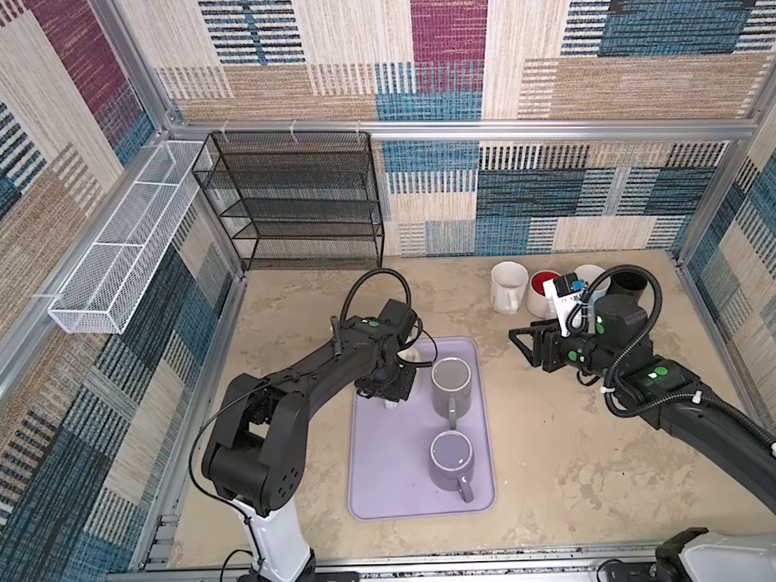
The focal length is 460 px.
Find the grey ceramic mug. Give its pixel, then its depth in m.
(451, 375), 0.881 m
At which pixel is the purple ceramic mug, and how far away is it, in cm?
(452, 455), 80.9 cm
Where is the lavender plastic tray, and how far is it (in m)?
(389, 447), 0.929 m
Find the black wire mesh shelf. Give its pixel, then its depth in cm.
(286, 201), 112.8 cm
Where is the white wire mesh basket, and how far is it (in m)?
(109, 284), 0.729 m
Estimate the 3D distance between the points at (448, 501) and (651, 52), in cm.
90.6
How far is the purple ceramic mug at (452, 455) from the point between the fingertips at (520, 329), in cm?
24.9
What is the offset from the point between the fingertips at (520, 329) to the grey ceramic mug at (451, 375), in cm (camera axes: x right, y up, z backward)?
-12.0, -9.1, -7.7
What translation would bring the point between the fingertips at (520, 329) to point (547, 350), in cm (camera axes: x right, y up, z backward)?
2.5, -2.6, 9.9
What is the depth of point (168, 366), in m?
0.959
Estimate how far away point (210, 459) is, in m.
0.501
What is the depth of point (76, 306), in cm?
68.0
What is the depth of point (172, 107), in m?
0.932
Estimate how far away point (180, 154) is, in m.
0.947
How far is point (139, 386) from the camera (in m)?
0.872
